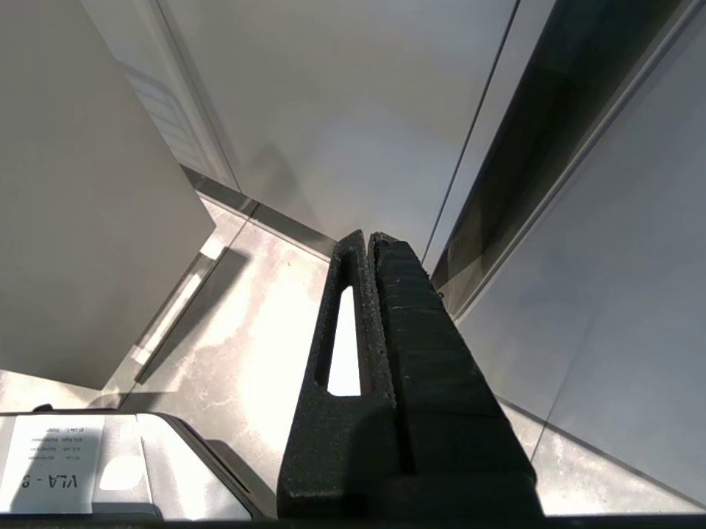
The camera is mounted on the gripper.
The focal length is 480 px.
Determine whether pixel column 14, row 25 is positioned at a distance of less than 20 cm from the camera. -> No
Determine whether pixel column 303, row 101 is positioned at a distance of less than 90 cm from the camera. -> Yes
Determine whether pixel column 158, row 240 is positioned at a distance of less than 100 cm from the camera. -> Yes
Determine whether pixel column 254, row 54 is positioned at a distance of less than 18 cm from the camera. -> No
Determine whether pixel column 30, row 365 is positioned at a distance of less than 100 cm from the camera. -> Yes
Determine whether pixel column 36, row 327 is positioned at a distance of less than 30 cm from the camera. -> No
